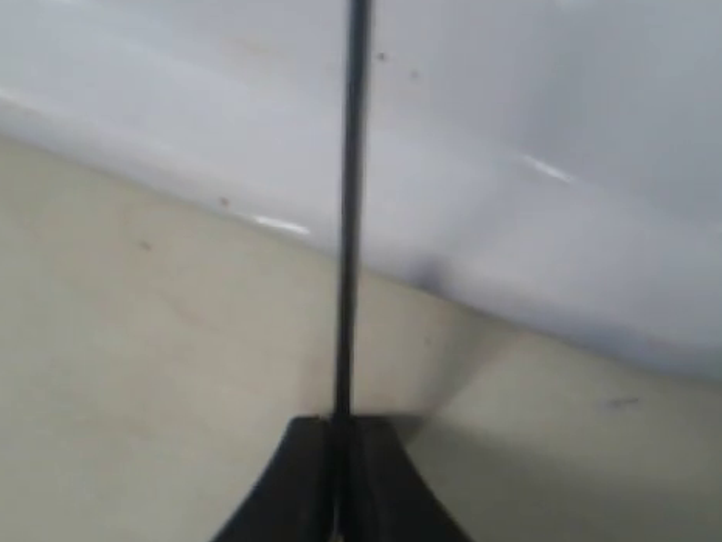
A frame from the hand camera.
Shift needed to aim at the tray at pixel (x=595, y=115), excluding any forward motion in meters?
0.030 to the right, 0.057 up

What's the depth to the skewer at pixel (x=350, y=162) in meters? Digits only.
0.095

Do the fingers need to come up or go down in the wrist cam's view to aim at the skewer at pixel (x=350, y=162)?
up

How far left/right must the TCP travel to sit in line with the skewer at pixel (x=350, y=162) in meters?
0.001 to the right

